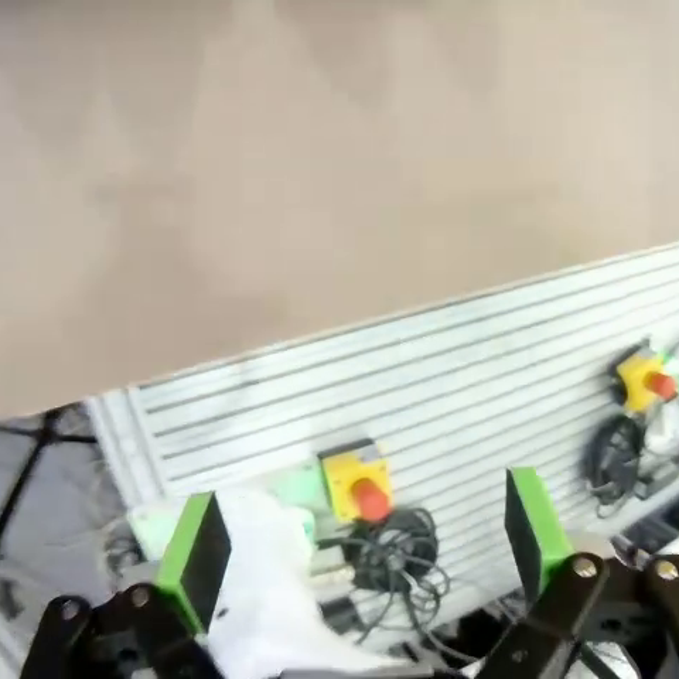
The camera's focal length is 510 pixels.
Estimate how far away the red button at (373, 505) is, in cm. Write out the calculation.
Physical size ≈ 5.1 cm
Edges: (361, 480), (380, 519)
Size in the image = √((380 - 361)² + (519 - 480)²) = 43 px
Depth = focal length × physical size / size in the image = 510 × 5.1 / 43 = 60.5 cm
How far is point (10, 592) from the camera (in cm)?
128.8
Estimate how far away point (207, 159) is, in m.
0.376
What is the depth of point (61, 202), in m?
0.345
